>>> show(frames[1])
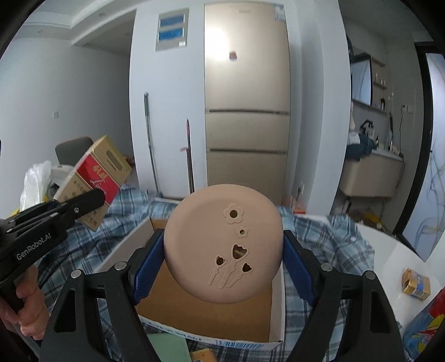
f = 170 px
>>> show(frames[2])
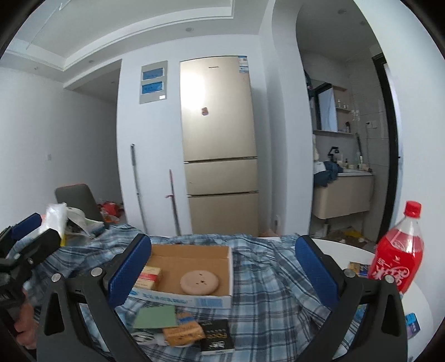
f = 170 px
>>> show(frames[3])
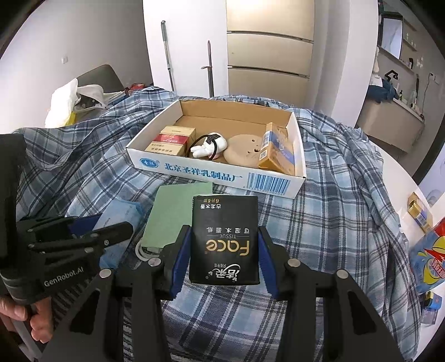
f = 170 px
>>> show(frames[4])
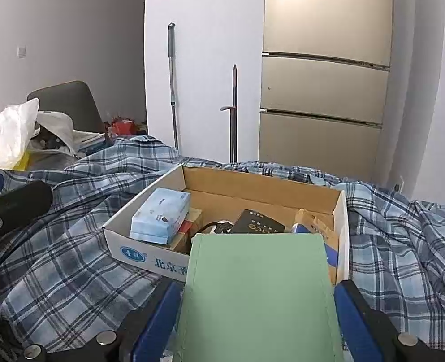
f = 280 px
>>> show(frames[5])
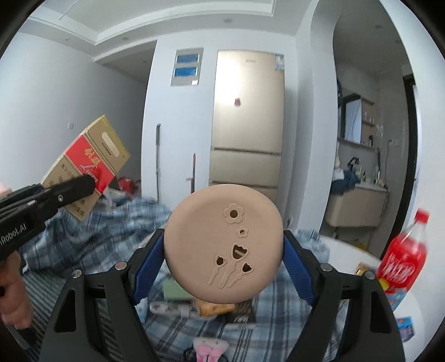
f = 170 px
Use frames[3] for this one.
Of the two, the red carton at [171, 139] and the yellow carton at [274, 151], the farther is the red carton.
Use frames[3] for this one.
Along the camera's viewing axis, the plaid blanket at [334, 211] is 186mm out.
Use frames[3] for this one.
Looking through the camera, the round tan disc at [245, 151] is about 241mm away.
